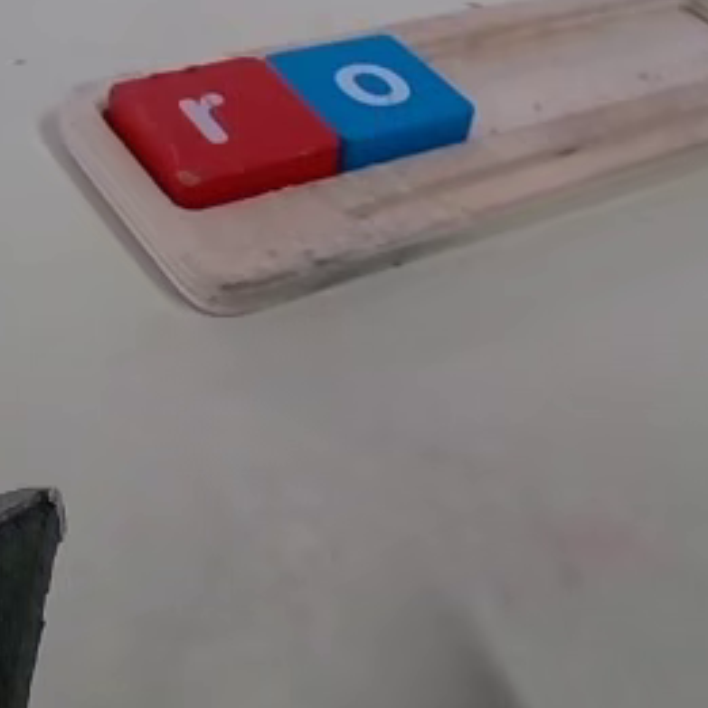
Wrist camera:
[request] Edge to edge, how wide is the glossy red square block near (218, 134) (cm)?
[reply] Just about 3.4 cm.
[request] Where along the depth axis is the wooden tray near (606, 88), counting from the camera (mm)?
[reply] 235 mm, roughly.
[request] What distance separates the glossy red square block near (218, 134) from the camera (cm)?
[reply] Roughly 18.8 cm from the viewpoint.
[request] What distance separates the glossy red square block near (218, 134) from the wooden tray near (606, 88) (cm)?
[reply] Roughly 9.6 cm.
